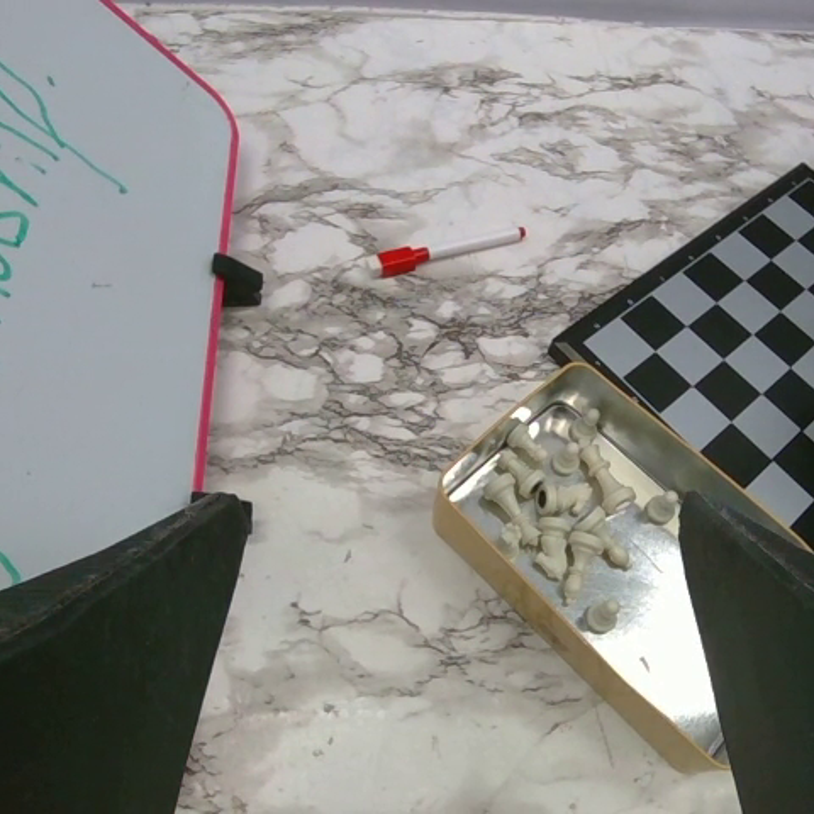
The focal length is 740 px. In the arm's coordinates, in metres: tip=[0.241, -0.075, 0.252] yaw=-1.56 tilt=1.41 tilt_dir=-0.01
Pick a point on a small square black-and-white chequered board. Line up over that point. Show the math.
Small square black-and-white chequered board: pixel (804, 348)
Where the gripper would land: (411, 707)
Error right in the image: about 0.242 m
Error up in the image: about 0.218 m
Image right, in the arm's axes = (cos(yaw), sin(yaw)) = (cos(-1.56), sin(-1.56)) = (0.011, -1.000)
Image up, in the arm's axes = (-sin(yaw), cos(yaw)) = (1.000, 0.011)
Move = error right * image right + error up * image up = 0.242 * (0.011, -1.000) + 0.218 * (1.000, 0.011) = (0.221, -0.240) m
New position = tip + move = (0.241, -0.075) + (0.221, -0.240) = (0.462, -0.315) m
Distance to move = sqrt(0.221^2 + (-0.240)^2) = 0.326 m
Already lined up (within 0.02 m)? 0.326 >= 0.02, so no
